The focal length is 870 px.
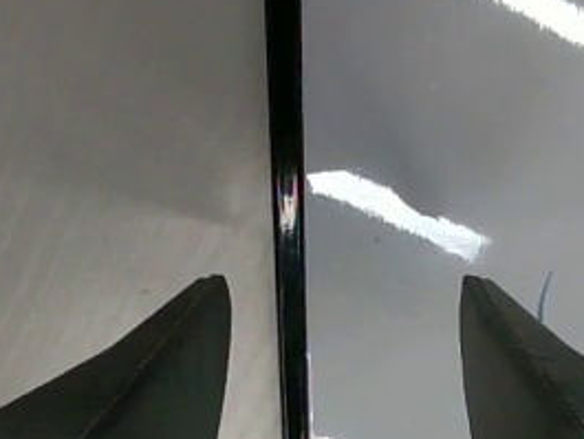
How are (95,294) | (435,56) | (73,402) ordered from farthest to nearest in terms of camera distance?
(95,294), (435,56), (73,402)

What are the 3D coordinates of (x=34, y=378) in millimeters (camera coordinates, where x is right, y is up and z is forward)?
(-53, -32, 182)

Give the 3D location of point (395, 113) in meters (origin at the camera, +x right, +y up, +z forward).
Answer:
(0.019, 0.019, 0.154)

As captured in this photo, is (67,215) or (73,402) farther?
(67,215)

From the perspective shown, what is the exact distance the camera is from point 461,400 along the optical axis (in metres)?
0.189

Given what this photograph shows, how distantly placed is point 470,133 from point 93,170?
68mm

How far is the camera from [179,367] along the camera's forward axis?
0.111 m

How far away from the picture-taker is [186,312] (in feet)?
0.414

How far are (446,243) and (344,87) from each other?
0.039 m

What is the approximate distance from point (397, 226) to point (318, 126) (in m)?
0.026

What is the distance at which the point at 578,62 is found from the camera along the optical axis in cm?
14.9

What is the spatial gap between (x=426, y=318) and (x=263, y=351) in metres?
0.034

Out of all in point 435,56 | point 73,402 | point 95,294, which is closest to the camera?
point 73,402

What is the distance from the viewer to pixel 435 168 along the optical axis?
0.160m

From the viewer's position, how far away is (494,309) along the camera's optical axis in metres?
0.124

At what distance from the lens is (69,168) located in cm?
15.7

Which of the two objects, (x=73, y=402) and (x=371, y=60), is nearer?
(x=73, y=402)

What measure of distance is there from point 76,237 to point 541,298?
9.3 cm

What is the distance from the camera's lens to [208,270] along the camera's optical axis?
170mm

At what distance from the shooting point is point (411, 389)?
0.186m

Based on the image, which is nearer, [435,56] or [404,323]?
[435,56]

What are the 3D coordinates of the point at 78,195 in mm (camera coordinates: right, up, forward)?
(-39, 4, 160)
